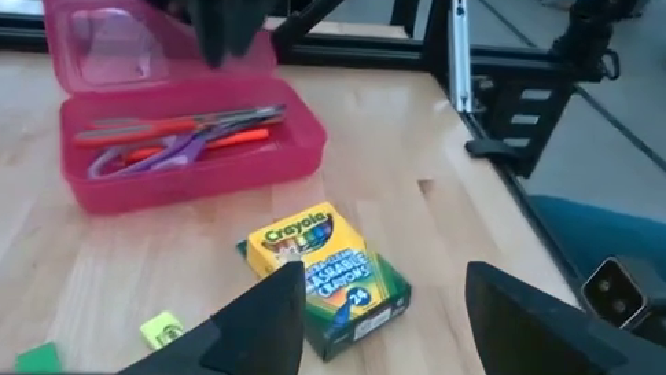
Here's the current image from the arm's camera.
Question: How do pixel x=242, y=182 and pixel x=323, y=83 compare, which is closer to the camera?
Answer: The closer one is pixel x=242, y=182.

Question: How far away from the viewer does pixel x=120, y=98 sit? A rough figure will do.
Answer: That's 0.43 metres.

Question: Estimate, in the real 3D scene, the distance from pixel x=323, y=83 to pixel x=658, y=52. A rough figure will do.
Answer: Looks like 4.00 metres.

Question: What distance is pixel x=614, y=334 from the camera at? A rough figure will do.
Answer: Pixel x=614, y=334 sits about 0.07 metres away.

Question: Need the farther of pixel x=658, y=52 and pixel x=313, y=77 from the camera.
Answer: Looks like pixel x=658, y=52.

